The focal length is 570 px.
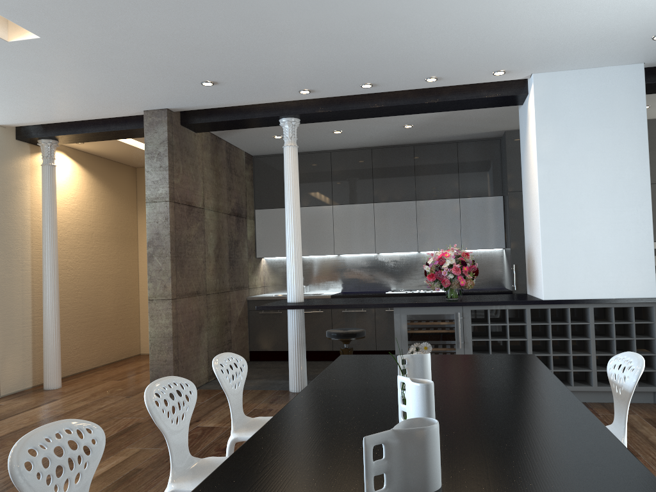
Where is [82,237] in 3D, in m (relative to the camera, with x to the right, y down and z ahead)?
(-3.33, -0.11, 7.71)

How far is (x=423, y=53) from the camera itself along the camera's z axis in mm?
4585

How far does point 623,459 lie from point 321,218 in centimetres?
680

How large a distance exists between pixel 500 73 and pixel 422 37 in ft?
3.94

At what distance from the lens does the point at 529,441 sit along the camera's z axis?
1805mm

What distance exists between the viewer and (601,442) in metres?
1.77

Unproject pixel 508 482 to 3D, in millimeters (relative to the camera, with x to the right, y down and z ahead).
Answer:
(471, 616, 1483)

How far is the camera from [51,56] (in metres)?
4.38

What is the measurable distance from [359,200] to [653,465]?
530cm

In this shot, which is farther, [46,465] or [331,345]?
[331,345]

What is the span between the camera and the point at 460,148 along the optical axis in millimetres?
7907

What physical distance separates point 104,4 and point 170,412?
103 inches

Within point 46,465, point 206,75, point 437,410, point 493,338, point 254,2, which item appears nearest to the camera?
point 437,410

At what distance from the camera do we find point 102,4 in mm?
3567

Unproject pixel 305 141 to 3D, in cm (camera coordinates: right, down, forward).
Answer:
(-30, -141, 769)

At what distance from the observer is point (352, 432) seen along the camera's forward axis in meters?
1.98

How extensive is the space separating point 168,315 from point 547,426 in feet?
14.9

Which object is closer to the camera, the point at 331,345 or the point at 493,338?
the point at 493,338

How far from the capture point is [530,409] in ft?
7.18

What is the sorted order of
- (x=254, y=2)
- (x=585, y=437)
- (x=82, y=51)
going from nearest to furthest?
(x=585, y=437), (x=254, y=2), (x=82, y=51)

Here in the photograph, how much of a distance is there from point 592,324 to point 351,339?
2.16 m

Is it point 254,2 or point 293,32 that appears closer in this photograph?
point 254,2

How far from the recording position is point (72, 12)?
3.66 m
